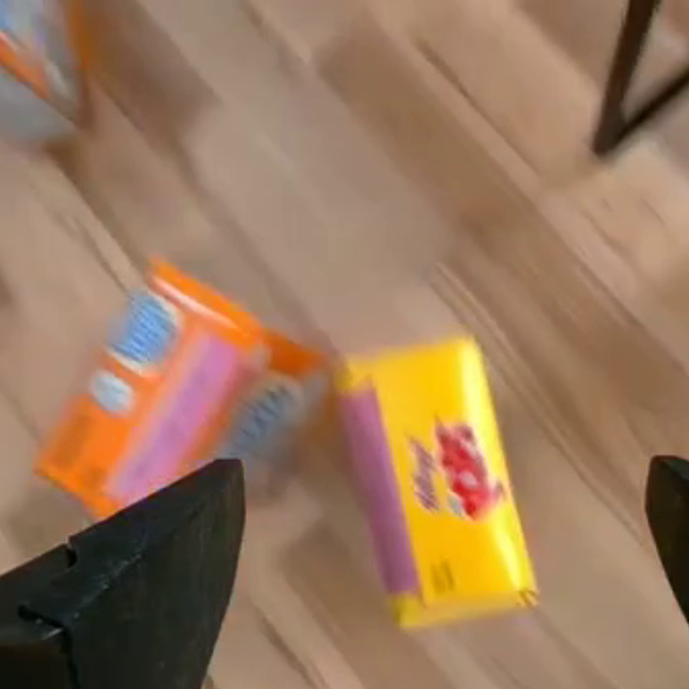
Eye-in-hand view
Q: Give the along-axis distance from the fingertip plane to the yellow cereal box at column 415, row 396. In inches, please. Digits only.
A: 2.6
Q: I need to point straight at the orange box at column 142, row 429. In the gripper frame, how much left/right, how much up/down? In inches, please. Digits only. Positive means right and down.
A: [-3.2, 1.0]
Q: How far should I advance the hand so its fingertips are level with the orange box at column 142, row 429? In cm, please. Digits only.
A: 7.3
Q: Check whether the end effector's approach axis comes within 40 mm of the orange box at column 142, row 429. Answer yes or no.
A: no
